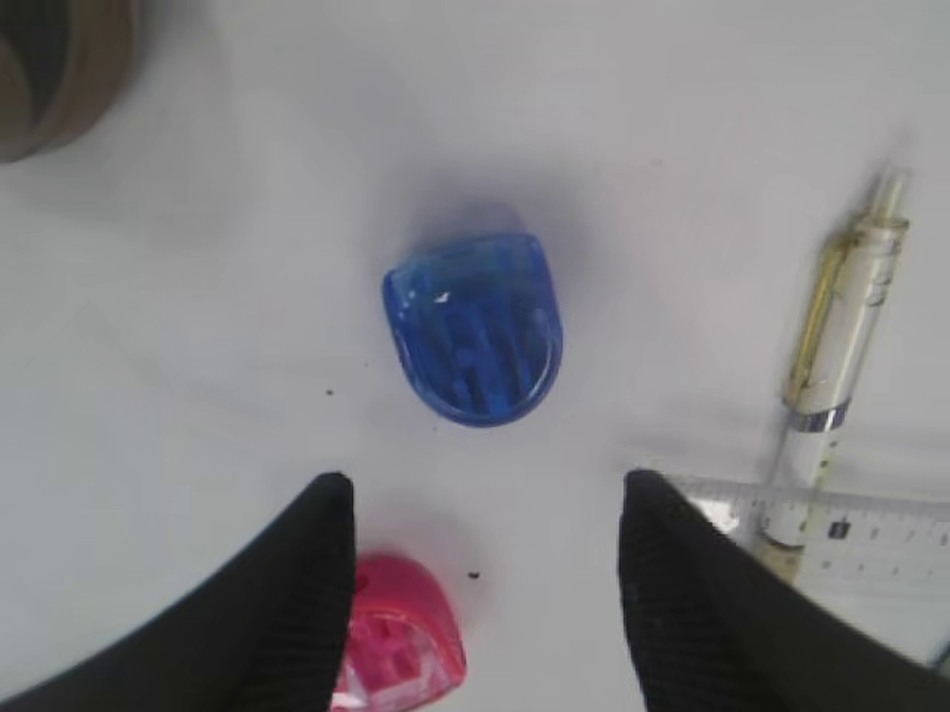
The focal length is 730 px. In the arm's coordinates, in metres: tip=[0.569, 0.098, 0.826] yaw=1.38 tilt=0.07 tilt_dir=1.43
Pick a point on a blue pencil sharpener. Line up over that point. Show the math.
Blue pencil sharpener: pixel (472, 315)
Where the gripper would land: (473, 407)
Gap right in the picture ≈ 0.000 m
Gap up in the picture ≈ 0.021 m
Picture right, in the arm's axes = (cos(yaw), sin(yaw)) = (cos(1.38), sin(1.38)) = (0.190, 0.982)
Picture up, in the arm's axes = (-sin(yaw), cos(yaw)) = (-0.982, 0.190)
Move = gap right × picture right + gap up × picture up = 0.000 × (0.190, 0.982) + 0.021 × (-0.982, 0.190) = (-0.021, 0.004) m
Target = tip + move = (0.569, 0.098) + (-0.021, 0.004) = (0.548, 0.102) m
Distance to move = √((-0.021)² + 0.004²) = 0.021 m
Lined up before moving (within 0.02 m)? 0.021 ≥ 0.02, so no
